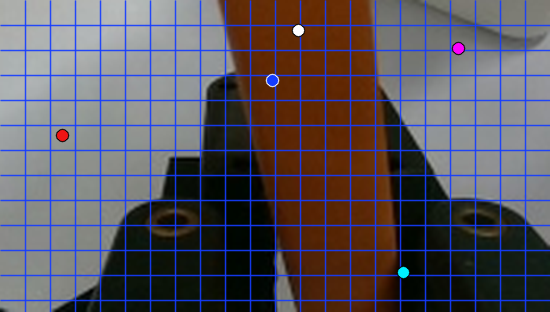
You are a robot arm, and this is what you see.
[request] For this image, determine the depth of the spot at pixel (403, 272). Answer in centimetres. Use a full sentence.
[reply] The spot at pixel (403, 272) lies at roughly 8.3 cm from the camera.
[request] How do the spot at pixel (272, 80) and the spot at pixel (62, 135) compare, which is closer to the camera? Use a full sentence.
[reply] The spot at pixel (272, 80) and the spot at pixel (62, 135) differ in depth, and the closer of them is the spot at pixel (272, 80).
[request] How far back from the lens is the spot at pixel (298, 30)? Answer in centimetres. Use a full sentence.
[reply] The depth of the spot at pixel (298, 30) is 6.3 cm.
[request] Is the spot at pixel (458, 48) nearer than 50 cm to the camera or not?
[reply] yes
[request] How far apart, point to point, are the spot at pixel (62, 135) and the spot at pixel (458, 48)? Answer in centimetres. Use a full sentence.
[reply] A straight line from the spot at pixel (62, 135) to the spot at pixel (458, 48) would be 16.0 cm long.
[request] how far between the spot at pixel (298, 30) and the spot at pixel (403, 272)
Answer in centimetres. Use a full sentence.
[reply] The vector from the spot at pixel (298, 30) to the spot at pixel (403, 272) has a length of 3.7 cm.
